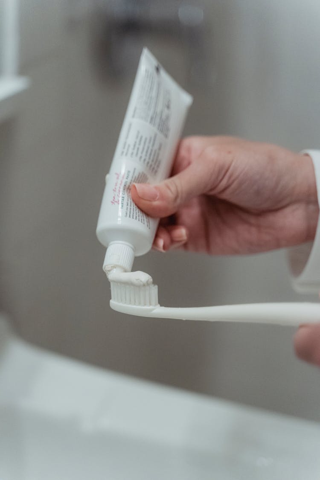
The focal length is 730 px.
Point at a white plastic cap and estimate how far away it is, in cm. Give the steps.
Position in the image: (119, 256)
Edge pixels: (103, 265), (134, 248)
Apparent size = √((134 - 103)² + (265 - 248)²) = 35 px
Real size ≈ 1.9 cm
Depth = focal length · real size / apparent size = 730 · 1.9 / 35 = 39.6 cm
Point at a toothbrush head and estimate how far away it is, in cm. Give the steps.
Position in the image: (133, 298)
Edge pixels: (111, 296), (157, 300)
Apparent size = √((157 - 111)² + (300 - 296)²) = 46 px
Real size ≈ 2.5 cm
Depth = focal length · real size / apparent size = 730 · 2.5 / 46 = 39.7 cm
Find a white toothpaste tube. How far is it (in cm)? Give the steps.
Position in the image: (141, 161)
Edge pixels: (114, 269), (163, 69)
Apparent size = √((163 - 114)² + (269 - 69)²) = 206 px
Real size ≈ 12.5 cm
Depth = focal length · real size / apparent size = 730 · 12.5 / 206 = 44.3 cm
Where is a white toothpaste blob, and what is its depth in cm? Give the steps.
Position in the image: (129, 277)
Edge pixels: (106, 274), (152, 280)
Apparent size = √((152 - 106)² + (280 - 274)²) = 46 px
Real size ≈ 2.4 cm
Depth = focal length · real size / apparent size = 730 · 2.4 / 46 = 38.1 cm
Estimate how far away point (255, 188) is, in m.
0.505
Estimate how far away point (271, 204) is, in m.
0.531
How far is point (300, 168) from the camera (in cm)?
51.1
